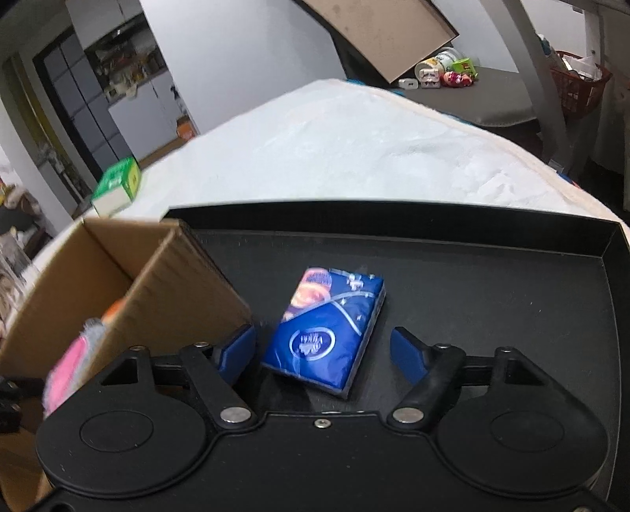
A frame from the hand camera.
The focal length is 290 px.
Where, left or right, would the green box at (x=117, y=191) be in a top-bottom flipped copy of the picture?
left

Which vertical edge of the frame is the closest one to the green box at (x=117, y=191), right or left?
left

